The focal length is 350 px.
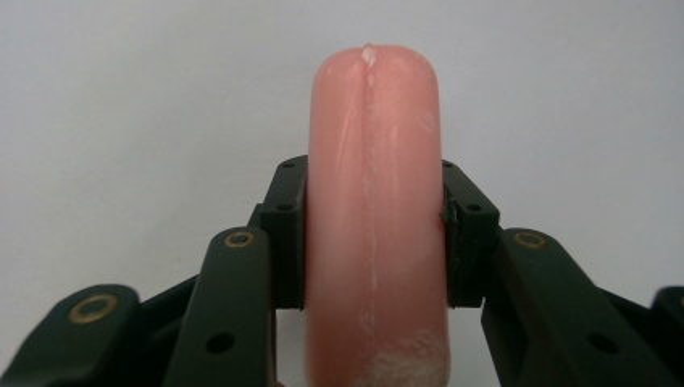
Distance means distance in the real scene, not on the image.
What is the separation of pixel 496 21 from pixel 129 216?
175 millimetres

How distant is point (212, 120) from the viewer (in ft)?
0.46

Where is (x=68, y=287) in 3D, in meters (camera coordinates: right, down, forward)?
(-0.098, 0.034, 0.124)

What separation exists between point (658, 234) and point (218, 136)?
0.18 metres

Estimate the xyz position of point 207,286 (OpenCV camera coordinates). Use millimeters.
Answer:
(-24, 16, 62)

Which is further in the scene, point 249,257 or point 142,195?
point 142,195

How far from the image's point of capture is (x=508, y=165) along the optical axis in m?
0.14

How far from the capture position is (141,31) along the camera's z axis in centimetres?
14.7

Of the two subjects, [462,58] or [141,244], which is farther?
[462,58]

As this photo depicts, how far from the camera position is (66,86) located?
14.0 cm

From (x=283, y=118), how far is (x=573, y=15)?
0.14m

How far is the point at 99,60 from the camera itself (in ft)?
0.47

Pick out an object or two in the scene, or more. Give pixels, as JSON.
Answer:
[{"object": "pink sausage", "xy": [371, 200]}]

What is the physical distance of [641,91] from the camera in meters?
0.15

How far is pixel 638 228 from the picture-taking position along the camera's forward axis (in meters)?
0.14

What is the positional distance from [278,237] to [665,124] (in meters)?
0.18

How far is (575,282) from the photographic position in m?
0.06

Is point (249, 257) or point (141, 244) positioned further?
point (141, 244)
